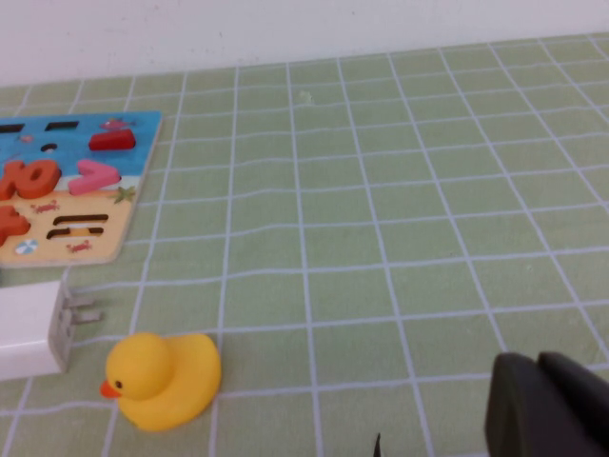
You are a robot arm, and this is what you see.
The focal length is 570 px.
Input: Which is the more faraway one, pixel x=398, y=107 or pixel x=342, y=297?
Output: pixel x=398, y=107
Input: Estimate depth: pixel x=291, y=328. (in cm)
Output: around 32.2 cm
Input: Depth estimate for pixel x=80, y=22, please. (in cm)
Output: around 53.2 cm
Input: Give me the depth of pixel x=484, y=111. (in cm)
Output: around 48.5 cm
